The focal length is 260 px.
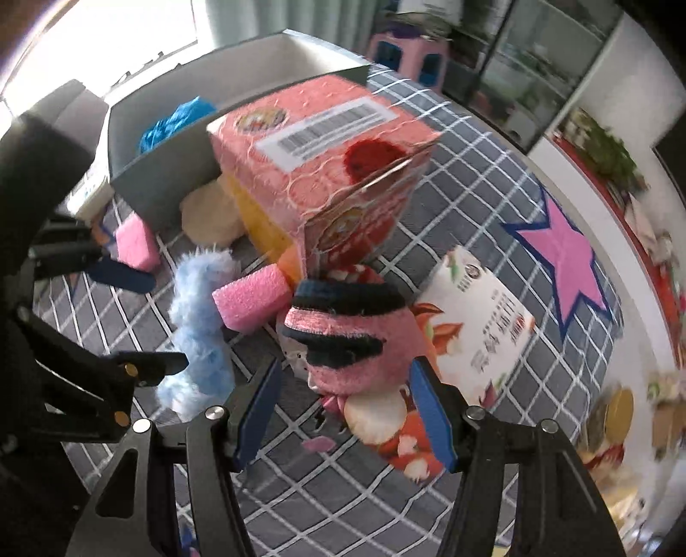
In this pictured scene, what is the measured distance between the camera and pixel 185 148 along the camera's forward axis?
167 millimetres

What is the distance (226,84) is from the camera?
275mm

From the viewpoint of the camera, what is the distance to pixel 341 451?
18.5 centimetres

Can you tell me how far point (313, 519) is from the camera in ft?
0.534

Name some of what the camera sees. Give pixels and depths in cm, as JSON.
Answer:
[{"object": "printed bag", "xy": [471, 342], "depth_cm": 15.5}]

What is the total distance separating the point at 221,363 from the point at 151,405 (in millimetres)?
106

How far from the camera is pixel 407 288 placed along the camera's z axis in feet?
0.752

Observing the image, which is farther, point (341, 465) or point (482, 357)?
point (341, 465)

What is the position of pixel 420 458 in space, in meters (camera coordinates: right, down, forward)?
(0.045, 0.101, 0.133)

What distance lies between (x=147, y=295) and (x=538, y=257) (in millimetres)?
435

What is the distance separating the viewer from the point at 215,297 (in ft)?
0.486

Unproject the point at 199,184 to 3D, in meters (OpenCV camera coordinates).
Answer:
(-0.141, -0.104, 0.210)

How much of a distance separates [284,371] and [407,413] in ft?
0.351

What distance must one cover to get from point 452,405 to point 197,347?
16.0 cm

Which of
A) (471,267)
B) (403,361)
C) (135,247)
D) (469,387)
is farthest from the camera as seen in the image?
(135,247)

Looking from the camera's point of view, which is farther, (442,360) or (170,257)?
(170,257)

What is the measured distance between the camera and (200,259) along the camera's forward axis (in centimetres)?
16.3

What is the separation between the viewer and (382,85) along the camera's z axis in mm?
328
